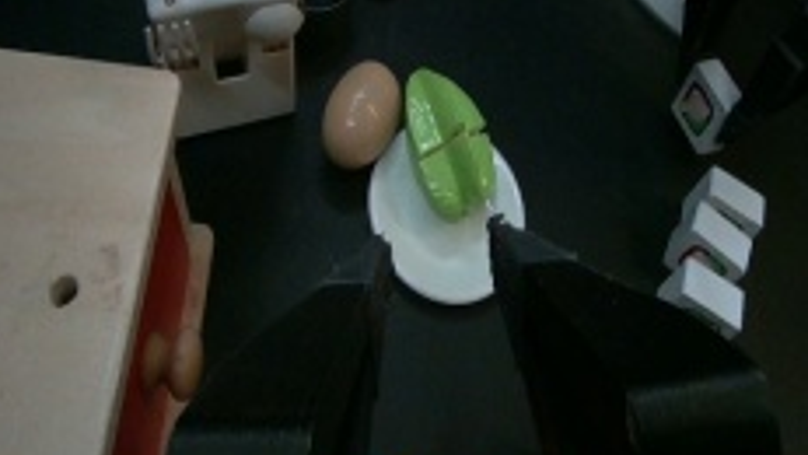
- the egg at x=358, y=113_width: 4.6cm
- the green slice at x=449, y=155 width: 5.0cm
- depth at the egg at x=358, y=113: 35.3cm
